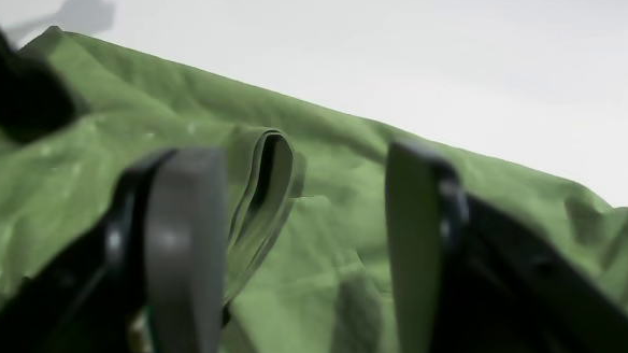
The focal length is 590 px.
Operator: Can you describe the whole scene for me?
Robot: A piece of green cloth, possibly a garment, is spread over a plain white surface, with creases and a raised fold near the middle. Two dark, out-of-focus gripper fingers reach in from the bottom of the view. Another dark, blurry shape shows at the left edge.
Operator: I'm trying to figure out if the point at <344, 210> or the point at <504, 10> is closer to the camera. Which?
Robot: the point at <344, 210>
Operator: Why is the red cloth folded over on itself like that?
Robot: The cloth is green, not red.
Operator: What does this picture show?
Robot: A close view of green fabric with a raised fold, lying on a white surface, with blurry dark gripper fingers in front of it.
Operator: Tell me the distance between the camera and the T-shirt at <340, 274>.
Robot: 11.9 inches
